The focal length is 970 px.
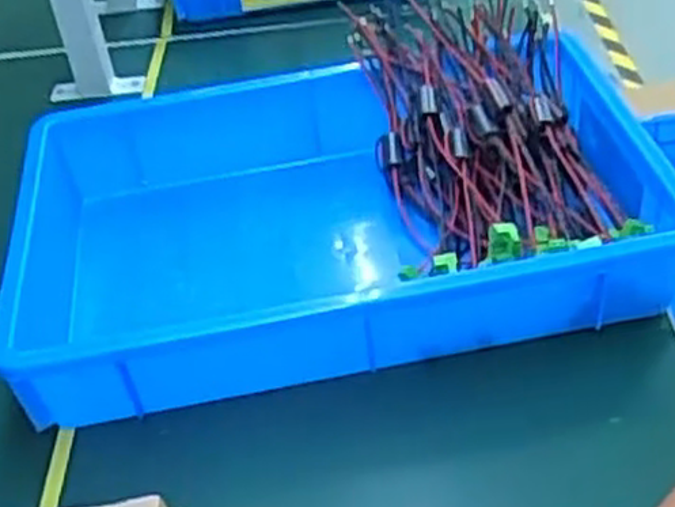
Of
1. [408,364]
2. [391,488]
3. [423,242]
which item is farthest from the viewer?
[423,242]

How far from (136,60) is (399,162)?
37.2 cm

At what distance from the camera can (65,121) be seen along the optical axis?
73.1cm

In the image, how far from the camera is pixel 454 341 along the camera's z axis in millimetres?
597

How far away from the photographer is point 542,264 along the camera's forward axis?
1.826 feet

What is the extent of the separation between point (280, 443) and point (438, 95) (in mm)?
296

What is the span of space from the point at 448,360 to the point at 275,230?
0.221 metres

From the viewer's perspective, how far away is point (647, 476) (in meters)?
0.530

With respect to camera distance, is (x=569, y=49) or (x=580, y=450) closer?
(x=580, y=450)

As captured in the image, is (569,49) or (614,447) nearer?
(614,447)

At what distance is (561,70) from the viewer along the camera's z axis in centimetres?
73.7

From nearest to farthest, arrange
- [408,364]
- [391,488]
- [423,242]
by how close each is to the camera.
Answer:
[391,488] → [408,364] → [423,242]

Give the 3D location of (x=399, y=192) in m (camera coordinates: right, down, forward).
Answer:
(0.046, -0.045, 0.722)

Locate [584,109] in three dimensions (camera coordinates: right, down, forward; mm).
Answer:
(183, -106, 719)

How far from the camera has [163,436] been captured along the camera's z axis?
1.921 feet

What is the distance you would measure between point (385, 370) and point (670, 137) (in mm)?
789

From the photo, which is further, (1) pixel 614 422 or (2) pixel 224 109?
(2) pixel 224 109

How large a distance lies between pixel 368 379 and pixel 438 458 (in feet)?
0.241

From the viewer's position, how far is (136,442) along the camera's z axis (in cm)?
58.3

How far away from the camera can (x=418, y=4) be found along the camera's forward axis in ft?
2.343

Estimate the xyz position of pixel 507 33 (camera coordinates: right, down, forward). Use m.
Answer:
(0.130, -0.168, 0.749)

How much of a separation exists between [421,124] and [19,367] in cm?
33.0

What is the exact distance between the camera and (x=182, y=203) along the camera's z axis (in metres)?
0.772
